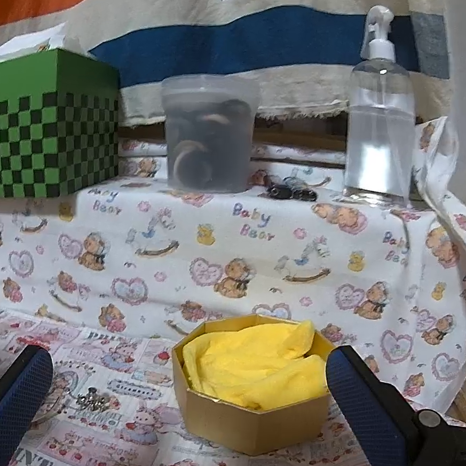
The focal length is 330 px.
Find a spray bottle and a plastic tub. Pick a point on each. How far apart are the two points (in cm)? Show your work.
Spray bottle: at (381, 127), depth ≈ 26.3 cm
Plastic tub: at (210, 110), depth ≈ 26.2 cm
Offset across the image ≈ 17.0 cm
Depth offset = 26.3 - 26.2 = 0.1 cm
Total distance = sqrt(offset across the image^2 + depth offset^2) = sqrt(17.0^2 + 0.1^2) = 17.0 cm
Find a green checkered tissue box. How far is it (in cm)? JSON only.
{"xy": [29, 125], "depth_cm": 24.5}
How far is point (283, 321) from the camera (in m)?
0.273
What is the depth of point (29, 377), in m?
0.084
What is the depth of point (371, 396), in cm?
7.2
